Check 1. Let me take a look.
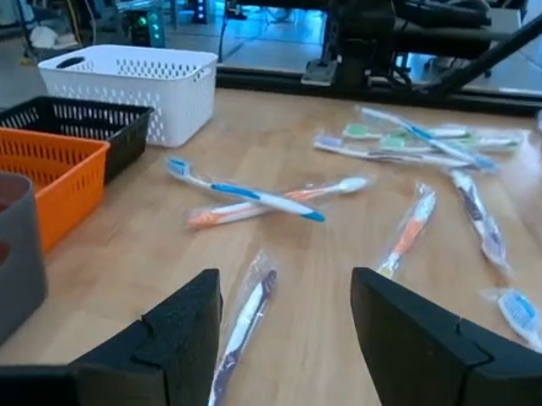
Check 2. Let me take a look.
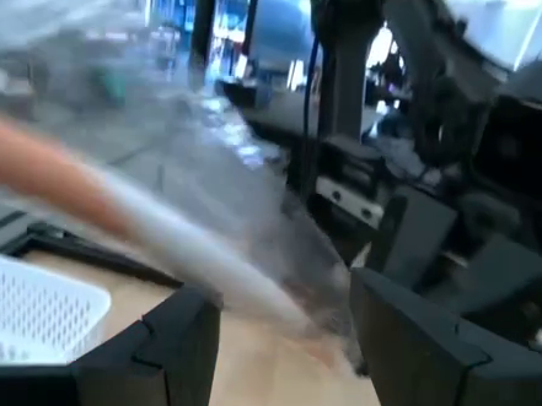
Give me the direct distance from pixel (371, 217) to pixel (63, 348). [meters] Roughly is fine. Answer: 0.31
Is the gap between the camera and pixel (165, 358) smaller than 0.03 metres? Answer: Nope.
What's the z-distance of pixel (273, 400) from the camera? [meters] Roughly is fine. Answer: 0.37
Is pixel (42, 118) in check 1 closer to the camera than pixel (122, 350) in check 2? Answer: Nope.
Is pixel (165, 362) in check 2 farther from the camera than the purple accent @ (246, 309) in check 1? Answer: Nope.
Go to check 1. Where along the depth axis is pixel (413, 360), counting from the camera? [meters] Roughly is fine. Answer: 0.07
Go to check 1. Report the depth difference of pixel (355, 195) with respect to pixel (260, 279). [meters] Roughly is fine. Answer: 0.11
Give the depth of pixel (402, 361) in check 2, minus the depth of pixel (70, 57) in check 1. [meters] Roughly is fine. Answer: -0.44
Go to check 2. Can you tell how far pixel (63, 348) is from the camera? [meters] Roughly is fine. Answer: 0.36
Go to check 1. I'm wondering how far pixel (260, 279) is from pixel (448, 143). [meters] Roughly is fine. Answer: 0.35
